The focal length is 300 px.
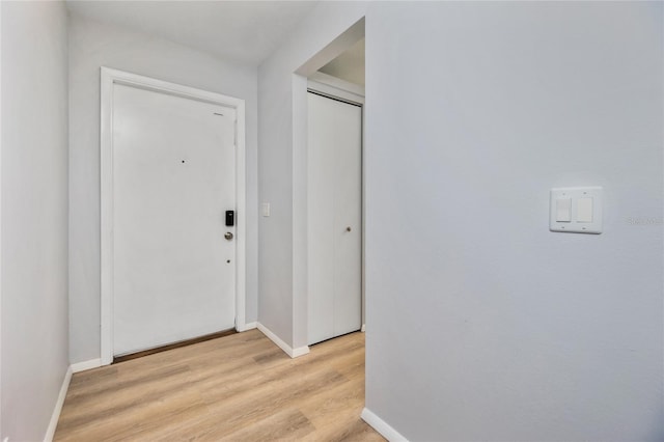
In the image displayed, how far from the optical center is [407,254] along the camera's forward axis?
1.34m

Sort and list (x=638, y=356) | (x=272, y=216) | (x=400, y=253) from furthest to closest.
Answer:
1. (x=272, y=216)
2. (x=400, y=253)
3. (x=638, y=356)

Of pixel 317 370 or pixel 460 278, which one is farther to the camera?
pixel 317 370

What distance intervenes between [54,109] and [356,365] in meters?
2.39

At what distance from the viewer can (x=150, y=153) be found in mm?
2271

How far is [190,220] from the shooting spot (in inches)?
96.3

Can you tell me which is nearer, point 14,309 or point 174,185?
point 14,309

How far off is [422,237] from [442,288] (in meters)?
0.23

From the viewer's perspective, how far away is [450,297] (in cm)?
117

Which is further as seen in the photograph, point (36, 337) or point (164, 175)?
point (164, 175)

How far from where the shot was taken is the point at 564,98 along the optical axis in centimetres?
85

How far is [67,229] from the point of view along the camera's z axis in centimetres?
197

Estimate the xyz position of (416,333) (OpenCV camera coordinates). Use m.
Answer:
(0.37, 0.50, 1.30)

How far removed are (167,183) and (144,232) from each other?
16.5 inches

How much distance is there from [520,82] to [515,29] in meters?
0.18

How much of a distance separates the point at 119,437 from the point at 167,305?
1.05 meters

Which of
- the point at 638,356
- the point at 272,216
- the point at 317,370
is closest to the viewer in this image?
the point at 638,356

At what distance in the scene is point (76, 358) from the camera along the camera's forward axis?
2.02 metres

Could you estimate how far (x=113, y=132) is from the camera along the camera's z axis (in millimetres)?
2143

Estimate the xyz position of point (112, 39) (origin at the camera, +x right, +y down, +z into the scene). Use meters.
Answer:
(-1.57, -1.29, 2.11)

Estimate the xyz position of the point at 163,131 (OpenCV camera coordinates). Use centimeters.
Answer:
(-132, -70, 231)

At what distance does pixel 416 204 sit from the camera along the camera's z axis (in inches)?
50.9

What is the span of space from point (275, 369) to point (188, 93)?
2215 millimetres
